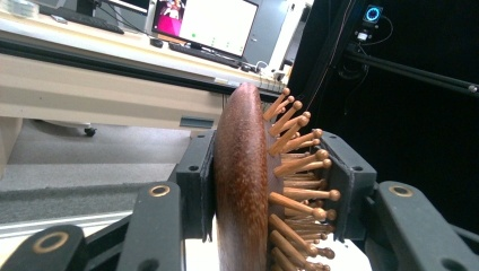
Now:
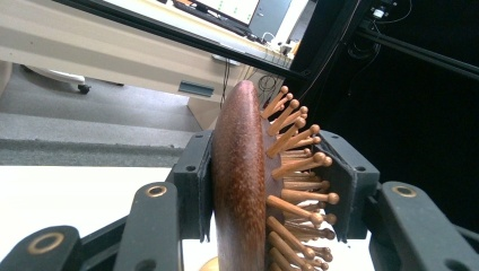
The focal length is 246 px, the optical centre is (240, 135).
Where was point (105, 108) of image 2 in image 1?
[111, 149]
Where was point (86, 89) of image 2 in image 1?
[92, 132]
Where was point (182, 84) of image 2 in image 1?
[183, 119]
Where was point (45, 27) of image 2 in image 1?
[52, 83]
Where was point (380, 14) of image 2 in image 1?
[363, 36]
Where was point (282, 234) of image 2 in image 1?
moved
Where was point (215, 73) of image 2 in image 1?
[213, 106]
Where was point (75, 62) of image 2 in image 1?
[80, 111]
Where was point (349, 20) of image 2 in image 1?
[335, 46]
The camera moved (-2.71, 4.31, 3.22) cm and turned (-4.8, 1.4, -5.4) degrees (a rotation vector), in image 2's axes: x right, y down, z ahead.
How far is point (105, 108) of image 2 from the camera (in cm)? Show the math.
Match in image 1: (111, 149)
Lens distortion: small
Corrected for the turn = (111, 149) rotated by (4.8, -1.4, 5.4) degrees = (103, 116)
Shift in y = 116 - 108 = 8 px, too small to triangulate
Estimated depth ≈ 155.3 cm
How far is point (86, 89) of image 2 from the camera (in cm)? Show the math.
Match in image 1: (92, 132)
Lens distortion: small
Corrected for the turn = (92, 132) rotated by (4.8, -1.4, 5.4) degrees = (85, 97)
Shift in y = 97 - 89 = 8 px, too small to triangulate
Estimated depth ≈ 159.0 cm
